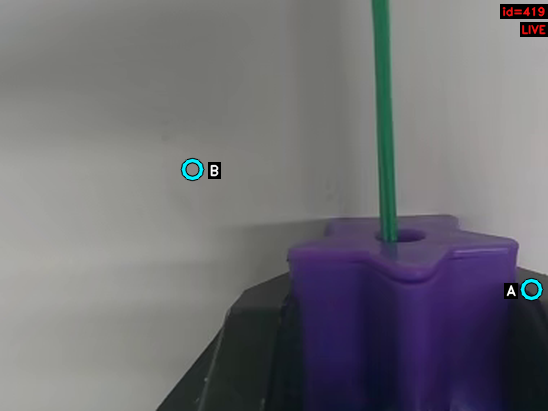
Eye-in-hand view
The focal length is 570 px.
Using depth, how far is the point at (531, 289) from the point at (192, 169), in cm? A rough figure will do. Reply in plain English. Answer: Close to 6 cm.
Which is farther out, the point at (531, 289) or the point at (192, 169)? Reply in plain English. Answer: the point at (192, 169)
